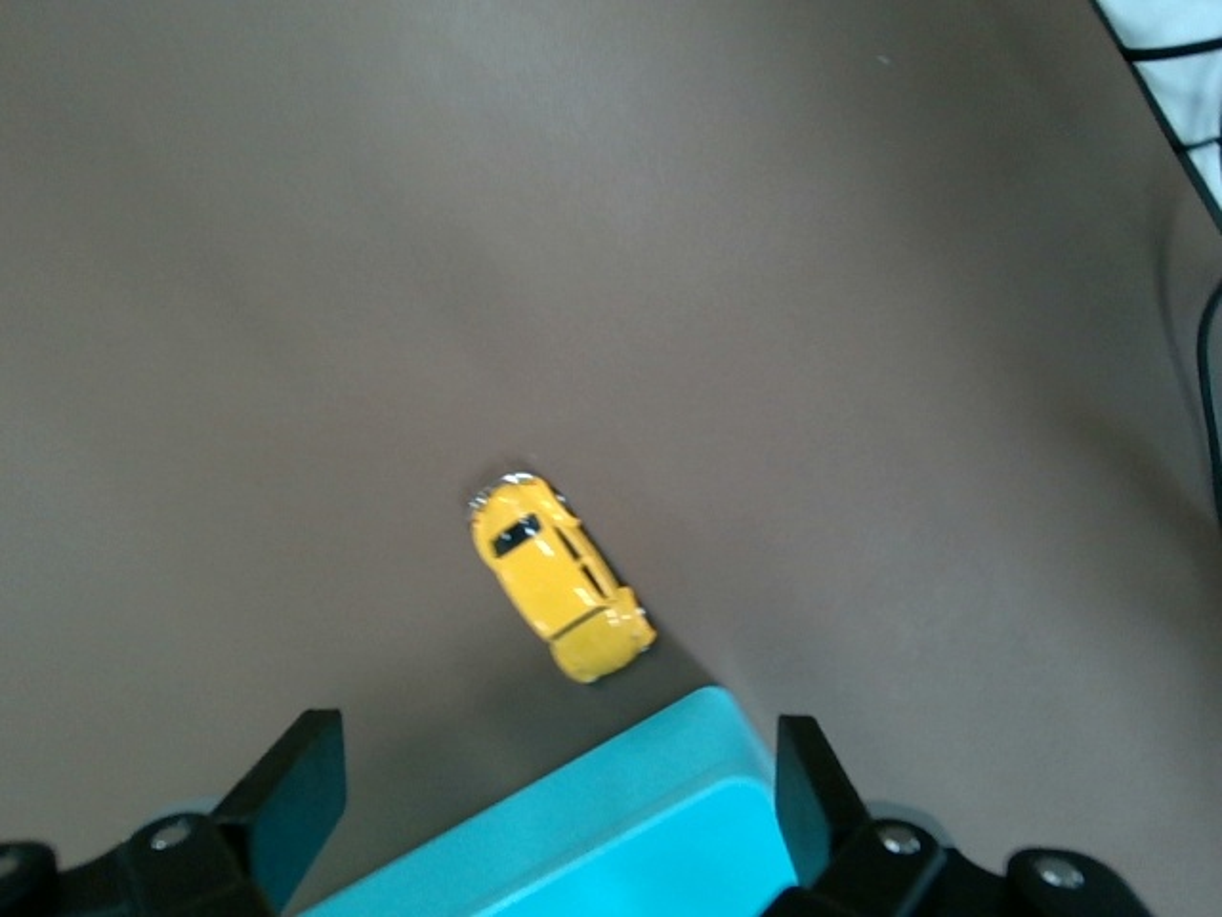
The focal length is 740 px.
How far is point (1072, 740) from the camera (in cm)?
37.3
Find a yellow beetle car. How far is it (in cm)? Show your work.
Location: (587, 616)
Edges: (491, 485), (623, 666)
Size in the image = sqrt((623 - 491)**2 + (666 - 485)**2) = 224 px
Actual size ~ 10.5 cm
Distance = focal length * actual size / size in the image = 740 * 10.5 / 224 = 34.7 cm
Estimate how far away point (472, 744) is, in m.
0.379
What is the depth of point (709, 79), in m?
0.332
